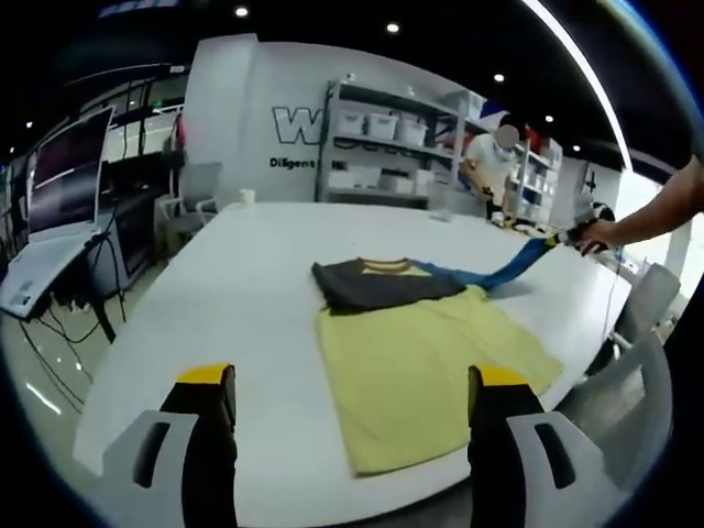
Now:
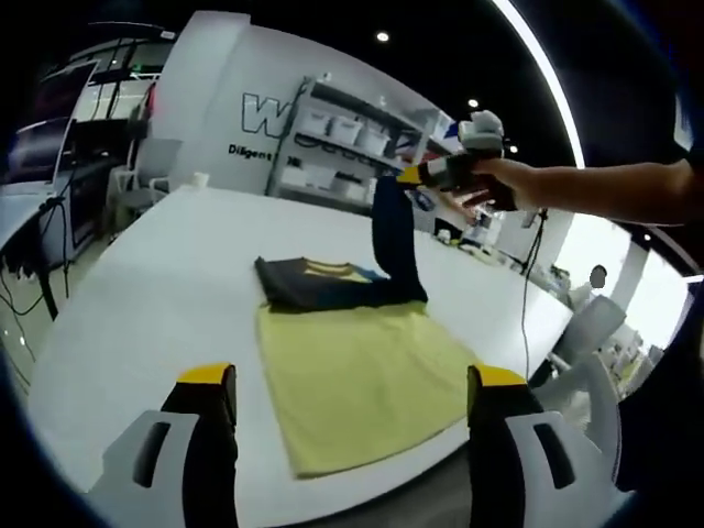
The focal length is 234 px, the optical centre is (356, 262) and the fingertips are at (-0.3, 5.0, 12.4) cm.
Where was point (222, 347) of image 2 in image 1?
[282, 354]
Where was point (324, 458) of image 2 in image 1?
[384, 456]
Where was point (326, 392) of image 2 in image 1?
[388, 389]
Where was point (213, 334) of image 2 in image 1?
[274, 342]
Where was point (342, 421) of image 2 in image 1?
[404, 418]
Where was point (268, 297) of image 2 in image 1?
[328, 301]
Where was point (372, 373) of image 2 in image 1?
[435, 367]
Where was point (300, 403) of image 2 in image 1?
[362, 402]
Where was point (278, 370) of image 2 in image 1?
[340, 372]
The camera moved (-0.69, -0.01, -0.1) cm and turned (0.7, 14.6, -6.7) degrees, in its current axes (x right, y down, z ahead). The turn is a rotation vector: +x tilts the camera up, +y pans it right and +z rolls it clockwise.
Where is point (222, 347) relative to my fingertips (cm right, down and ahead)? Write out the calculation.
Match in image 1: (282, 354)
Lens distortion: too large to triangulate
Estimated depth ≈ 23.2 cm
Right of the camera ≈ -15.9 cm
Down from the camera ≈ 10.0 cm
Offset = (right, down, depth) - fingertips = (-15.9, 10.0, 23.2) - (-0.3, 5.0, 12.4) = (-15.6, 5.0, 10.8) cm
Between the fingers? no
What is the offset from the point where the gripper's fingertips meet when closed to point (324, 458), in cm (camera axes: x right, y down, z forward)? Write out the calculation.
Match in image 1: (384, 456)
Lens distortion: too large to triangulate
Estimated depth ≈ 15.4 cm
Right of the camera ≈ -2.9 cm
Down from the camera ≈ 17.6 cm
Offset = (right, down, depth) - fingertips = (-2.9, 17.6, 15.4) - (-0.3, 5.0, 12.4) = (-2.6, 12.6, 3.0) cm
Between the fingers? no
